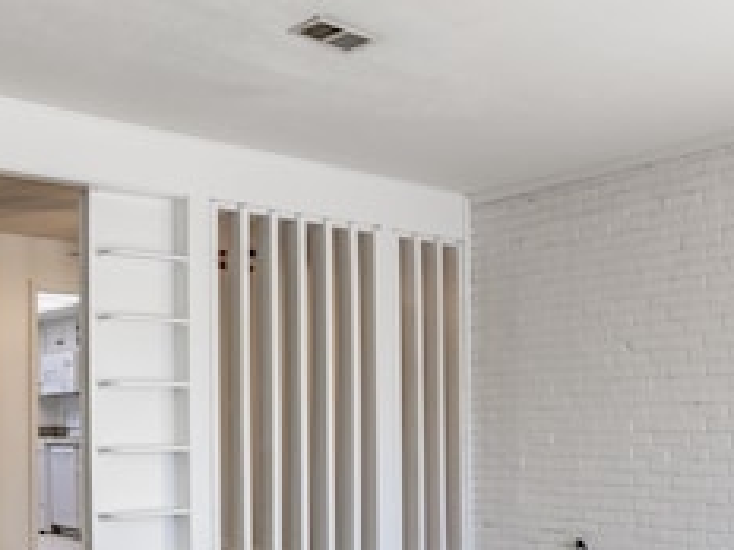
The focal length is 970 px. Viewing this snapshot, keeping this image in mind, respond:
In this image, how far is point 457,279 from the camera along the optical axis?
6.48 m

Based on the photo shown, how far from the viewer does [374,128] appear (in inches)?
200

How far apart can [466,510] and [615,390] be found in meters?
1.41

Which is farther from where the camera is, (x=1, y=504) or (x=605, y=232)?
(x=1, y=504)

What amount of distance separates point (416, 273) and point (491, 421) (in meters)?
1.09

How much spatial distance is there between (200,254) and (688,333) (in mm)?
2654

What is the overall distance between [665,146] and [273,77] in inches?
89.3

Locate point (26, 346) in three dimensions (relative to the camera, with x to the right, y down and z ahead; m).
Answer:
(-2.66, 0.59, 7.70)

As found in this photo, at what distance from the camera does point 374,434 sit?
5918 mm

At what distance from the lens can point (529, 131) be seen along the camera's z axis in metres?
5.12

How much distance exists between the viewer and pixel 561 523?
5729 mm

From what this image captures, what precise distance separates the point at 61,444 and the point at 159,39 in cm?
729

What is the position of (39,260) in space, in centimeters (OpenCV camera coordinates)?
(-258, -7, 786)

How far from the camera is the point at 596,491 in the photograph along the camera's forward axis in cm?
554

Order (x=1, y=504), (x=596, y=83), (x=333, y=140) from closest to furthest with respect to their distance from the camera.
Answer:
(x=596, y=83) → (x=333, y=140) → (x=1, y=504)

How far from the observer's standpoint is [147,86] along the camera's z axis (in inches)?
177

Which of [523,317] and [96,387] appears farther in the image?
[523,317]

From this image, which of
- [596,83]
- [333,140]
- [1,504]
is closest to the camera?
[596,83]

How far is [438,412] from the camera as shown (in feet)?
20.6

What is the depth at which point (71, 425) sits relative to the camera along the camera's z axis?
10931mm

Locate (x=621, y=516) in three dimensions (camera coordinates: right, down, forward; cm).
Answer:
(147, 140, 538)

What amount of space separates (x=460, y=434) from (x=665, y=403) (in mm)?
1539
